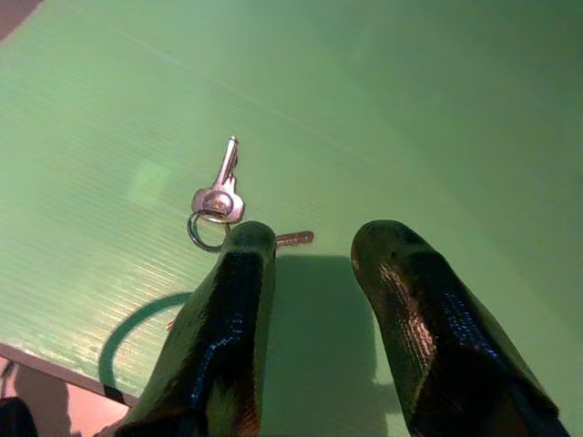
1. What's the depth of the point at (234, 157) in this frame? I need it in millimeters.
186 mm, roughly.
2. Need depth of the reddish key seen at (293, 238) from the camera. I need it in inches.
It's 6.7 in away.
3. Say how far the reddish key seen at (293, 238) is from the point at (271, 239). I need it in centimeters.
I'd say 7.7 cm.
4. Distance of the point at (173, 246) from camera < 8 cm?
no
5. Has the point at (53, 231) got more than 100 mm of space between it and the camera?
yes
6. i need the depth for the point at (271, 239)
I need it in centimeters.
Maybe 9.3 cm.
